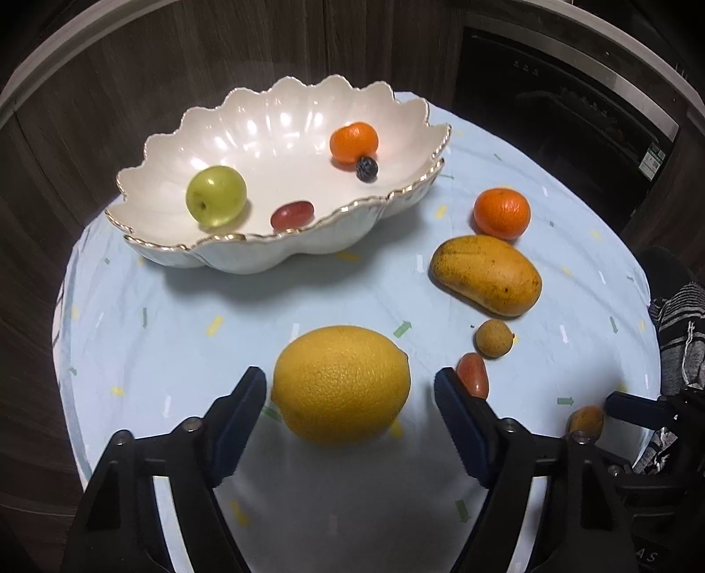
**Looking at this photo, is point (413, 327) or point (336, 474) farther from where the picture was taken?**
point (413, 327)

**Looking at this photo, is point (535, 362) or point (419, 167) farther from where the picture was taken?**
point (419, 167)

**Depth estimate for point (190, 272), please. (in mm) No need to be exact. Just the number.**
177

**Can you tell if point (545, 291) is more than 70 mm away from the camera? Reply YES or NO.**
YES.

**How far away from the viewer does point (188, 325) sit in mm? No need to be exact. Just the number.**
157

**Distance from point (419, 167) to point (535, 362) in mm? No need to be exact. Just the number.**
158

